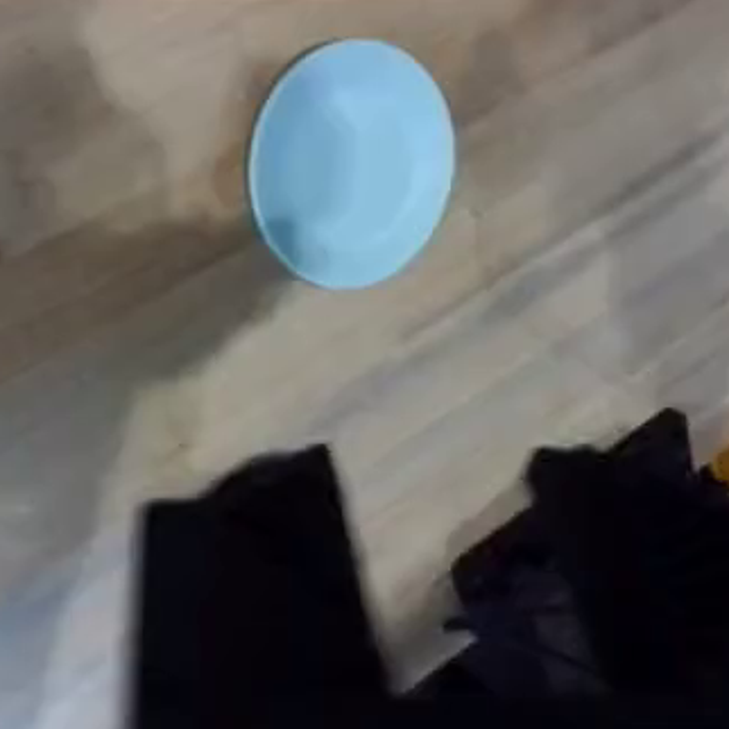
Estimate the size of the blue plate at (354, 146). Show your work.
Real span ≈ 11.3 cm
Opposite edges: (350, 41), (350, 288)
Span in pixels = 288 - 41 = 247 px
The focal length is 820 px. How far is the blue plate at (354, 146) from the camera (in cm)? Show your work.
Distance = focal length × real span / span in pixels = 820 × 11.3 / 247 = 37.5 cm
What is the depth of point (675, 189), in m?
0.503
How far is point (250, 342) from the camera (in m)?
0.406
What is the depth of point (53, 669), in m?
0.411
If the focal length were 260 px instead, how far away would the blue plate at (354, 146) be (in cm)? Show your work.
Distance = focal length × real span / span in pixels = 260 × 11.3 / 247 = 11.9 cm
